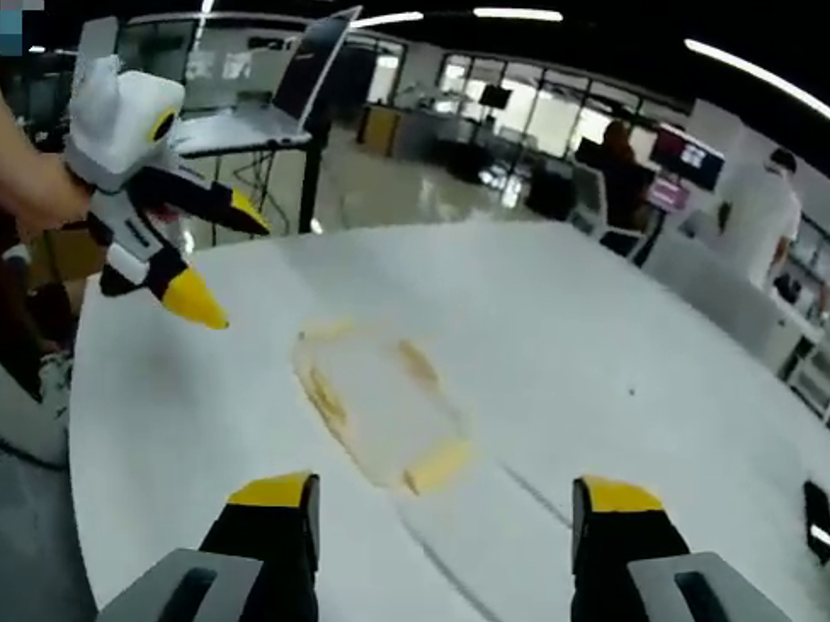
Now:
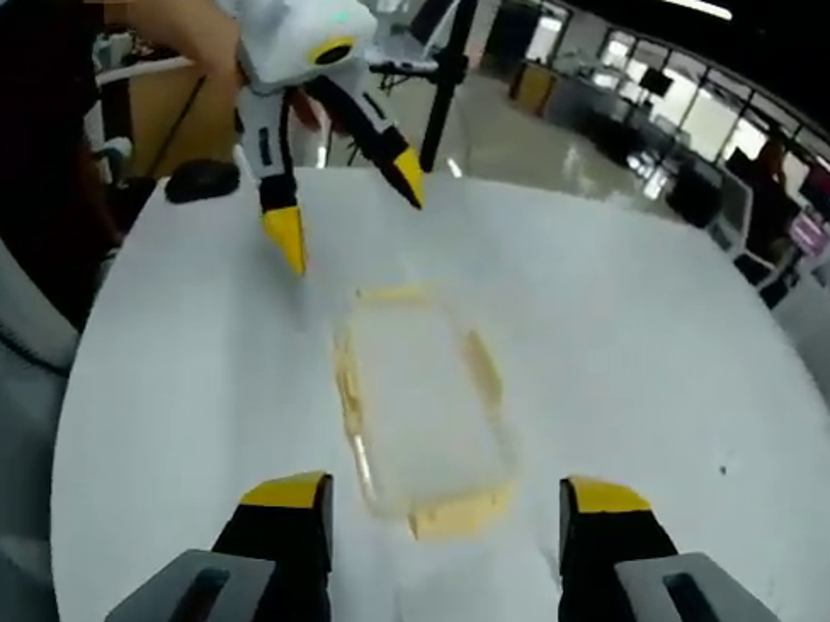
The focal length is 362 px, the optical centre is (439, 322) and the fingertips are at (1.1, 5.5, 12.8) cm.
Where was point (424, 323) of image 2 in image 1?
[361, 346]
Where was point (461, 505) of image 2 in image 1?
[438, 462]
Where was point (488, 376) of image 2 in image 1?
[428, 368]
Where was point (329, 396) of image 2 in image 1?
[309, 413]
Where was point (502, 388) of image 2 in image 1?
[439, 378]
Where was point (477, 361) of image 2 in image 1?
[414, 363]
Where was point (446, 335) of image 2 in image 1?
[382, 350]
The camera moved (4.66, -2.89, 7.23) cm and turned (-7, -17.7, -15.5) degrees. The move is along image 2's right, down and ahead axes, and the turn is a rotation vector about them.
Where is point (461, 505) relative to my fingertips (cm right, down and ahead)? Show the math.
Same point in image 1: (438, 462)
Lens distortion: too large to triangulate
Depth by eye ≈ 20.3 cm
Right of the camera ≈ 1.3 cm
Down from the camera ≈ 11.3 cm
Offset = (right, down, depth) - fingertips = (1.3, 11.3, 20.3) - (1.1, 5.5, 12.8) = (0.2, 5.8, 7.5) cm
Would closing now pinch that exact spot? no
